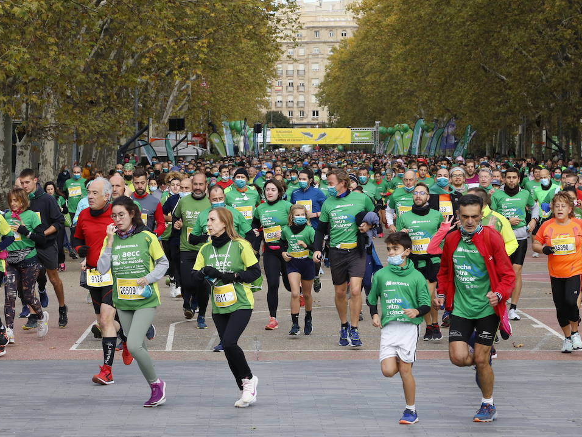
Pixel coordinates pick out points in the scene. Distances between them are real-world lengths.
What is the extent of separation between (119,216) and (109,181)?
3.80 metres

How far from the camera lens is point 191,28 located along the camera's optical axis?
114ft

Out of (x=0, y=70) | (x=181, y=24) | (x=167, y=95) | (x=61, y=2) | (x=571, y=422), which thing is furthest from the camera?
(x=167, y=95)

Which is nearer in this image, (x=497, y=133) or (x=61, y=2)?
(x=61, y=2)

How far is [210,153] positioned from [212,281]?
228 feet

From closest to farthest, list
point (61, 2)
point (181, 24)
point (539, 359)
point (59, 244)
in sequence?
point (539, 359) → point (59, 244) → point (61, 2) → point (181, 24)

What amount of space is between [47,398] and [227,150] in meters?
57.3

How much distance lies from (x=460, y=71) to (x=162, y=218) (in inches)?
1537

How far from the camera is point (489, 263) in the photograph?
8.29m

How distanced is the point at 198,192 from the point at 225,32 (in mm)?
24019

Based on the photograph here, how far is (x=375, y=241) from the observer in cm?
2695

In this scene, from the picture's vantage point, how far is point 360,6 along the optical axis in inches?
2843

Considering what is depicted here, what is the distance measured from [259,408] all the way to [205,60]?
30.1 meters

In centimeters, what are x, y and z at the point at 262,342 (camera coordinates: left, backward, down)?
(31, -1245, 134)

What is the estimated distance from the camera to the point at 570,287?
11.7 metres

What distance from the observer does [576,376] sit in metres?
10.4

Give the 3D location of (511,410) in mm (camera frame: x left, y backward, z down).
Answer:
(-1681, -8900, 1467)

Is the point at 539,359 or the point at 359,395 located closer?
the point at 359,395

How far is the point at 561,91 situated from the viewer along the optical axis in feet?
159

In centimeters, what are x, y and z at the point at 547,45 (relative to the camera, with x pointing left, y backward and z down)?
(-937, -4247, -632)

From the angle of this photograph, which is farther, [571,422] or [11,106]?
[11,106]

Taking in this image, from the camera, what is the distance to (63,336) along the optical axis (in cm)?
1286

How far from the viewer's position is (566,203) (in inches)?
465
